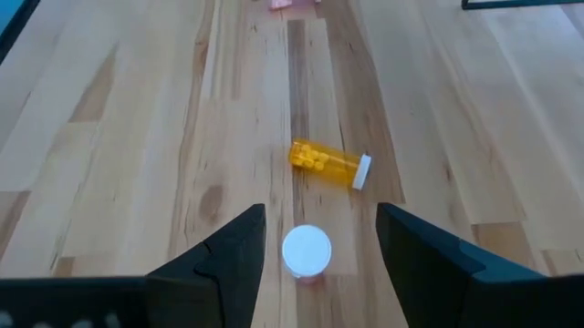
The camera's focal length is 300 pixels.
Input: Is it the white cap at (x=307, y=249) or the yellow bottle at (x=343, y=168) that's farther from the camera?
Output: The more distant is the yellow bottle.
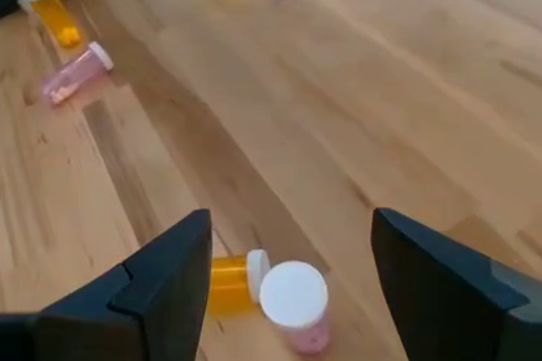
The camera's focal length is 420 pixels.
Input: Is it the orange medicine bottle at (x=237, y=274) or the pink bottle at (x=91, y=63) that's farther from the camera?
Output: The more distant is the pink bottle.
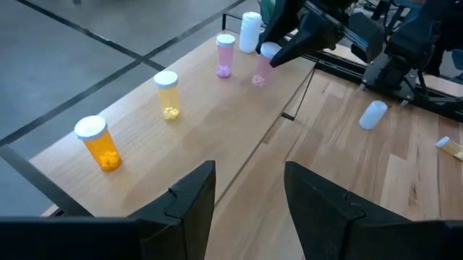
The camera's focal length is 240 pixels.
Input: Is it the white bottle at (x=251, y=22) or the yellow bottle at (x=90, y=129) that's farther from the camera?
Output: The more distant is the white bottle.
